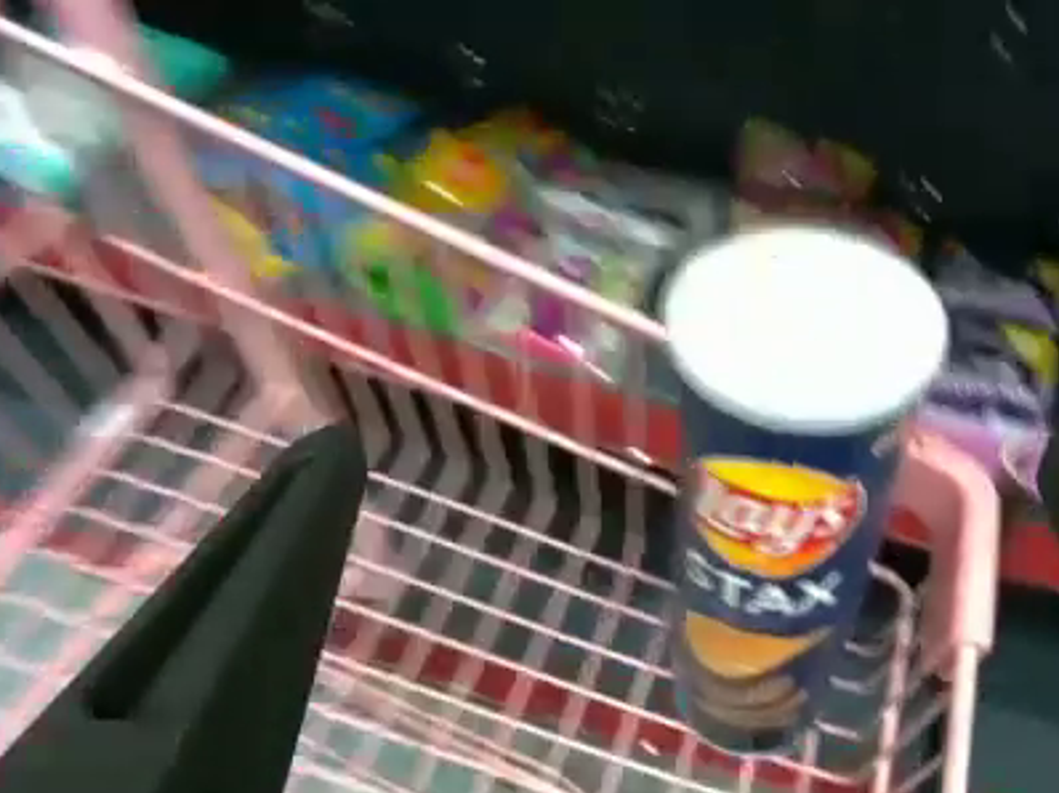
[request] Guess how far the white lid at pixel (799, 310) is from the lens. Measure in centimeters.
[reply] Around 23.4 centimeters.
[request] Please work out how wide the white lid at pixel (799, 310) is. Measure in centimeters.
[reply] Close to 7.3 centimeters.
